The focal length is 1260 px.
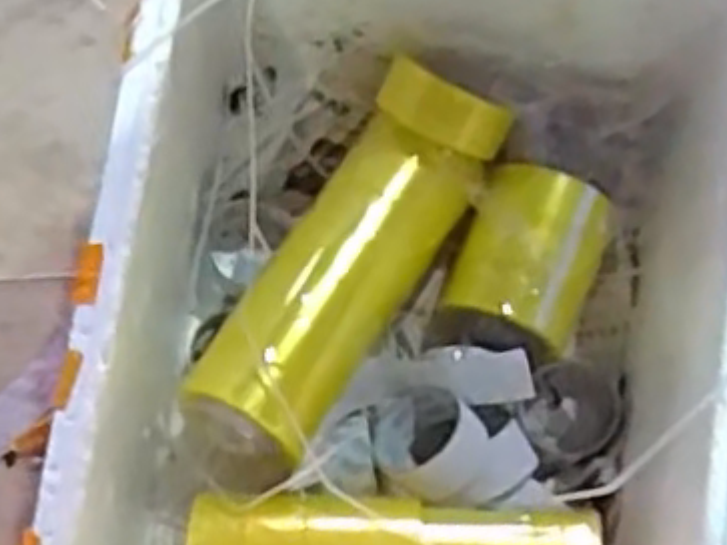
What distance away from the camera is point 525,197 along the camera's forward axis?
41.58 inches

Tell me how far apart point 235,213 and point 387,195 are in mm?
146

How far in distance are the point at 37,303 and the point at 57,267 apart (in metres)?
0.037

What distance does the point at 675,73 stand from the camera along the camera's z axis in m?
1.042

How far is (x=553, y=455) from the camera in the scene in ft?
3.439

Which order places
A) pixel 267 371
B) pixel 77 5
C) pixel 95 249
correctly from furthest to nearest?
pixel 77 5, pixel 267 371, pixel 95 249

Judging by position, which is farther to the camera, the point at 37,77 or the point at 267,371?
the point at 37,77

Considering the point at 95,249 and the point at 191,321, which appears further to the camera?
the point at 191,321

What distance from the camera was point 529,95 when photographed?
1.098 metres

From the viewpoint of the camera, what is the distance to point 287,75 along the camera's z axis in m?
1.155

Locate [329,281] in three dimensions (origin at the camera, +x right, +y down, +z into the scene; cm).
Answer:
(-2.7, 0.8, 100.2)

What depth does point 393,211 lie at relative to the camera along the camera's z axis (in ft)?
3.391

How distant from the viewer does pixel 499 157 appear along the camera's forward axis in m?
1.068

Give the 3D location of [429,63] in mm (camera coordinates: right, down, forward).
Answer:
(54, -173, 1079)

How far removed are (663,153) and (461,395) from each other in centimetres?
26.8

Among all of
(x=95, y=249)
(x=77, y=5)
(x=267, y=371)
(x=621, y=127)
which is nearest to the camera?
(x=95, y=249)

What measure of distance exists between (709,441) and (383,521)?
24.8 cm

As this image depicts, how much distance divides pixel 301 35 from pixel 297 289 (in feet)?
0.747

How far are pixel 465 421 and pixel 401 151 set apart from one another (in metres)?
0.231

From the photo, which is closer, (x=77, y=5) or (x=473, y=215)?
(x=473, y=215)

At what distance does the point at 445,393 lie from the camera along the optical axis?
101.9 cm

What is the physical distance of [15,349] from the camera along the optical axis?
1.111m

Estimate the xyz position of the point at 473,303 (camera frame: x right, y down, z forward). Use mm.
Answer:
(89, 26, 1046)
